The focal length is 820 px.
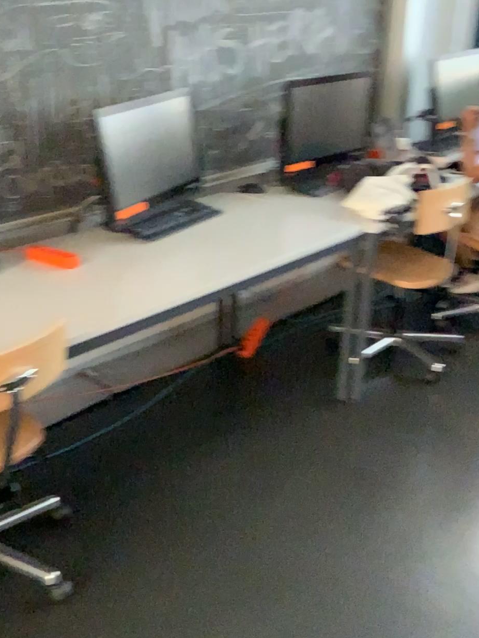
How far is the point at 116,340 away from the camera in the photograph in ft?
7.19

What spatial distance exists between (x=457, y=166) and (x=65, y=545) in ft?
7.20

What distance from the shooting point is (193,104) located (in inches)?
128

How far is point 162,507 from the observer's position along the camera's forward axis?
2.62 metres

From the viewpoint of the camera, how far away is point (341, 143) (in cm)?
357

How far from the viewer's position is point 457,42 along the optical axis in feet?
14.7

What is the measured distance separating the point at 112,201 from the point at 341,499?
1244 mm

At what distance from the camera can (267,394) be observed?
10.9 feet

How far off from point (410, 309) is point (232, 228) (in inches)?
41.8

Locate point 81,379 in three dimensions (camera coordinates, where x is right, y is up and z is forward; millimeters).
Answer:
(-644, -246, 3350)

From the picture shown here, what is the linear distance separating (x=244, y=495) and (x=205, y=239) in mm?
870

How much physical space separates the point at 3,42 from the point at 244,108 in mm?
1208

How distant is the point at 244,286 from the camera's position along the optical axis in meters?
2.57

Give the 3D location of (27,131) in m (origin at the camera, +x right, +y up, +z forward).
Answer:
(-0.70, 0.62, 2.71)

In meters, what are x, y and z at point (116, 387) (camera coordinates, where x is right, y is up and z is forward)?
(-0.50, -0.28, 3.35)

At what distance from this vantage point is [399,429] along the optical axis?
3112 millimetres

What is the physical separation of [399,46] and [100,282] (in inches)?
94.8

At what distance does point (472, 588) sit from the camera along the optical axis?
232 centimetres
